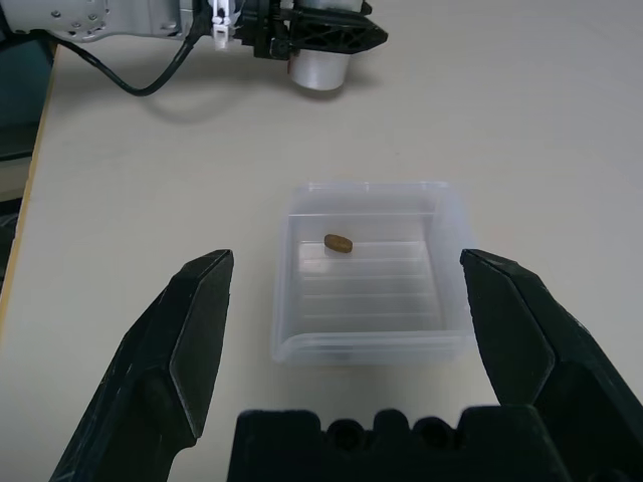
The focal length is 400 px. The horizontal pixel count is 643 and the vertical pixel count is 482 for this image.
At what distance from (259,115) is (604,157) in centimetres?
29.6

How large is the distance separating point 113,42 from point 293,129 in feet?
0.83

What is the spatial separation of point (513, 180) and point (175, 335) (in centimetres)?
29.5

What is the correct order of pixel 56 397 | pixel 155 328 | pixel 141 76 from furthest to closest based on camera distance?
pixel 141 76 > pixel 56 397 > pixel 155 328

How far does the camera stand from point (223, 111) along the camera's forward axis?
0.37m

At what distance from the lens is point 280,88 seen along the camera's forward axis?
0.39 metres

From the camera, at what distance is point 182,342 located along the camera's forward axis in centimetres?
8.3

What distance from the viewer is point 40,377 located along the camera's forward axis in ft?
0.69

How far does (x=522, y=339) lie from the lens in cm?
8.9

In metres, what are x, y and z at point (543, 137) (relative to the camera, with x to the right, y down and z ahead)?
(0.199, -0.089, 0.337)

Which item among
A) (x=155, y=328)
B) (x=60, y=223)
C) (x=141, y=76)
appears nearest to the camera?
(x=155, y=328)

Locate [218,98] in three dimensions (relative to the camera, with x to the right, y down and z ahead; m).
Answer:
(-0.093, -0.138, 0.385)

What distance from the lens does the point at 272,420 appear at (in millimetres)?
61

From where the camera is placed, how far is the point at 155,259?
260mm

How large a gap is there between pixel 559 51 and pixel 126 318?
50.4 cm

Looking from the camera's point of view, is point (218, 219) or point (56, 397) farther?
point (218, 219)

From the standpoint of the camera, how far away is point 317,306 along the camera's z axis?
23.4 centimetres

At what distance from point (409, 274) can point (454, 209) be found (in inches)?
2.15

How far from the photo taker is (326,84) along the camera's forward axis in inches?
13.84

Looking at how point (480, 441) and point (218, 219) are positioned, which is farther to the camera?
point (218, 219)

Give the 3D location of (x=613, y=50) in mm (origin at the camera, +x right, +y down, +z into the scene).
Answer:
(332, -209, 430)

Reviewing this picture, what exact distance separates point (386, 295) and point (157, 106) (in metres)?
0.29
